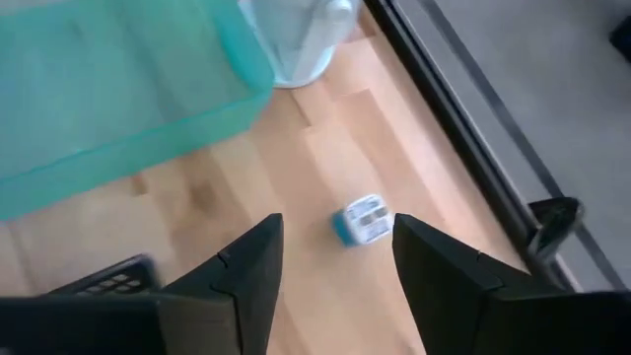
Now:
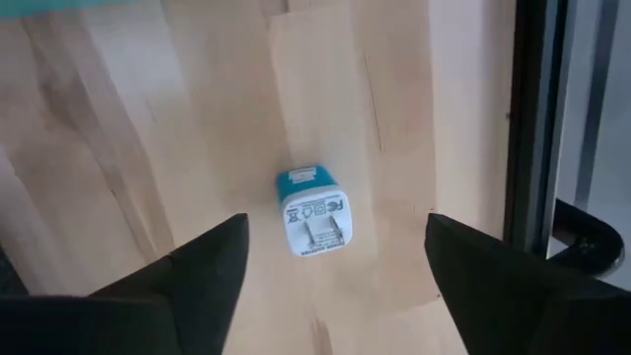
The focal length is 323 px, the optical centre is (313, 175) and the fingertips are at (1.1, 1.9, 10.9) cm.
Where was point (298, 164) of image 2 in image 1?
[345, 206]
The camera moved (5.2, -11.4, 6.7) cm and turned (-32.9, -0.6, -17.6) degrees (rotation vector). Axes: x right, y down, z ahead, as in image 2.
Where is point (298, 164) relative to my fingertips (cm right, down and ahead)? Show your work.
In image 1: (345, 206)
Lens distortion: small
Without the rotation = (345, 206) rotated by (32.9, 0.6, 17.6) degrees = (371, 21)
Disparity in y = 21 - 164 = -143 px
Pixels from centre = 21 - 175 = -154 px
Depth = (focal length * move down - pixels from centre * move ahead) / disparity = (323 * (-11.4) - (-154) * 6.7) / (-143) = (-3682.2 - (-1031.8)) / (-143) = -2650.4 / (-143) = 18.5 cm
Right of the camera = (x - centre x) * depth / focal length = (298 - 313) * 18.5 / 323 = -0.9 cm
Down from the camera = (y - centre y) * depth / focal length = (164 - 175) * 18.5 / 323 = -0.6 cm
Offset = (right, down, depth) - fingertips = (-0.9, -0.6, 18.5) - (1.1, 1.9, 10.9) = (-2.0, -2.5, 7.6) cm
If I closed now, would that point be between the fingertips? no
